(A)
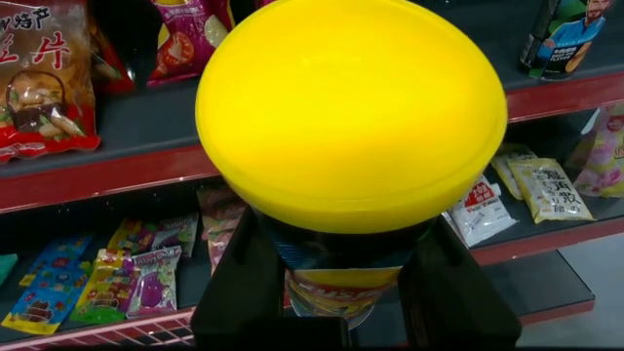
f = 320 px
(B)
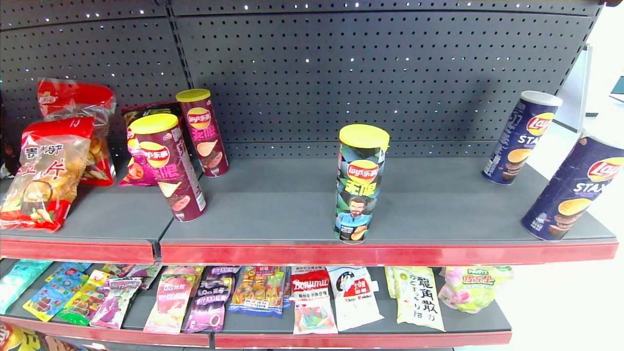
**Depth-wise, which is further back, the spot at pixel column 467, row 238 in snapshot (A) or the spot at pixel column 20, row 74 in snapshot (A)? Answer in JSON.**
{"result": "spot at pixel column 467, row 238 in snapshot (A)"}

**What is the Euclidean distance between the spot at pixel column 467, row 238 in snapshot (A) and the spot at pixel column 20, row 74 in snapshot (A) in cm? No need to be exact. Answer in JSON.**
{"result_cm": 81}

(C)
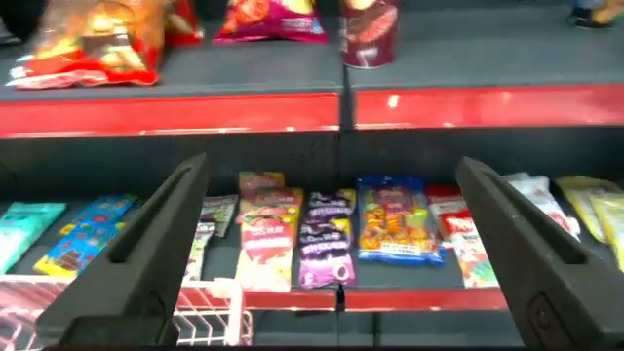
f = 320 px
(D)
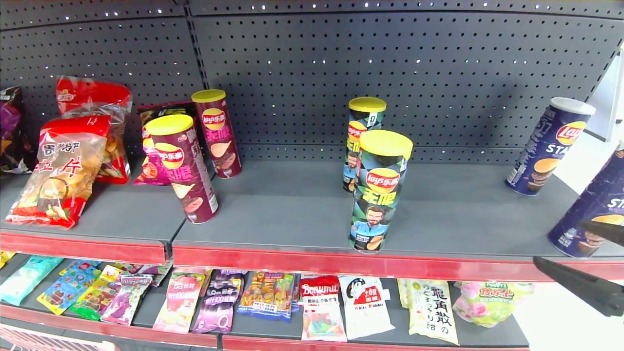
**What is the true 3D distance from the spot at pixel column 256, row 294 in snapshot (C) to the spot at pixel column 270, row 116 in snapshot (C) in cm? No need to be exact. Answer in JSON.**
{"result_cm": 40}

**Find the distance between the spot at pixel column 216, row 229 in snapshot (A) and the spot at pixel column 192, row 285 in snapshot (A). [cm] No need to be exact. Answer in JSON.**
{"result_cm": 13}

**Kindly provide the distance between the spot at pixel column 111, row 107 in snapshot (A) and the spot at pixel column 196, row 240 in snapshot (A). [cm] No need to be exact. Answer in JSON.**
{"result_cm": 40}

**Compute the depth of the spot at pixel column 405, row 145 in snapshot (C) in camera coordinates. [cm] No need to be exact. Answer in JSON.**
{"result_cm": 73}

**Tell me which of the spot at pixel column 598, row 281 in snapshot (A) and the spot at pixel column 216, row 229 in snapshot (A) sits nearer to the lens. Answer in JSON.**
{"result": "spot at pixel column 216, row 229 in snapshot (A)"}

